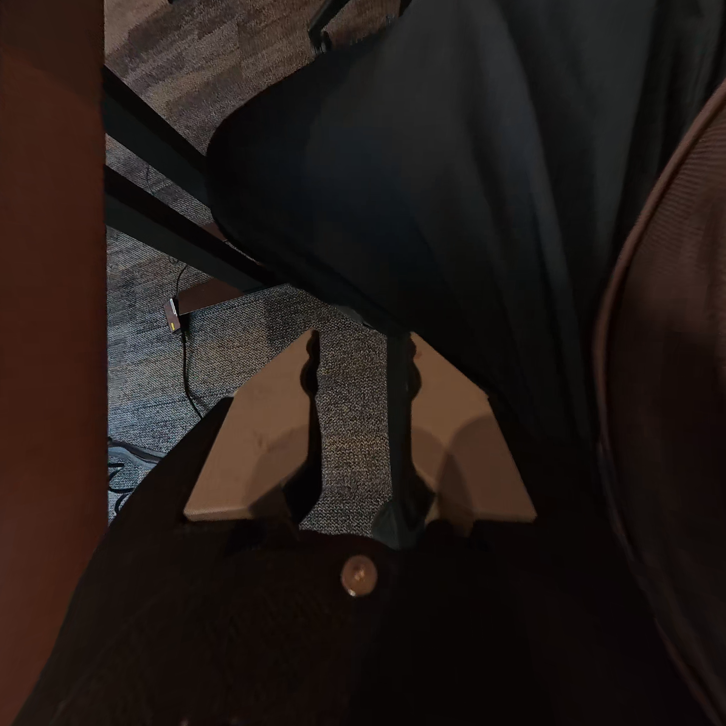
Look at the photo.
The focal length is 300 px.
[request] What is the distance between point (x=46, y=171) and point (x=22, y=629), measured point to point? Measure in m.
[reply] 0.136
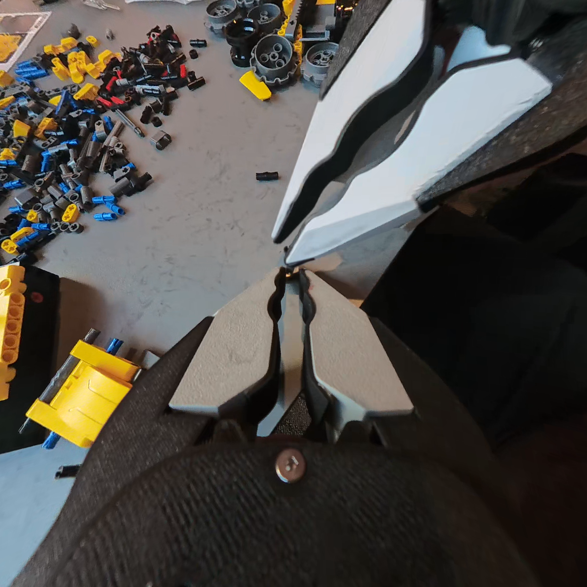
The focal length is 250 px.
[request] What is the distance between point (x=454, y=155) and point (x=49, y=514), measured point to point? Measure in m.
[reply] 0.240
